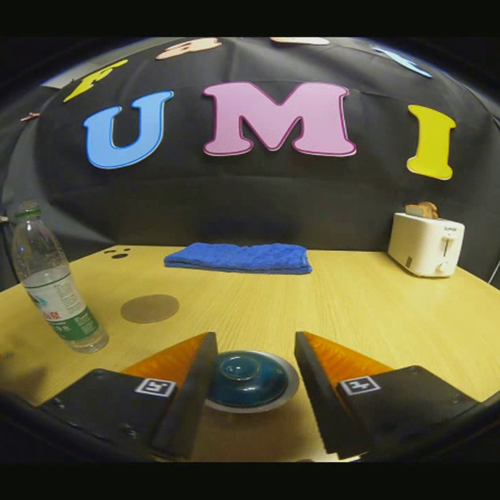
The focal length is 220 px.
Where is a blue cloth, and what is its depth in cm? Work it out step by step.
Location: (269, 259)
Endpoints: (167, 256), (307, 259)
Size in pixels = sqrt((307 - 167)^2 + (259 - 256)^2) = 140 px
True size: about 34.6 cm
Distance from the camera = focal length * true size / size in pixels = 220 * 34.6 / 140 = 54.4 cm
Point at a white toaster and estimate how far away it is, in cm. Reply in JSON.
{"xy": [427, 238], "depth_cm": 38.8}
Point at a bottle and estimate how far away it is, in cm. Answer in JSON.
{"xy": [81, 332], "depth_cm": 18.9}
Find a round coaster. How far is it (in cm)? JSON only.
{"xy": [152, 307], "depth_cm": 33.3}
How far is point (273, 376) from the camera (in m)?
0.142
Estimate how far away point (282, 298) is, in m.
0.376
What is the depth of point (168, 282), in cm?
43.3
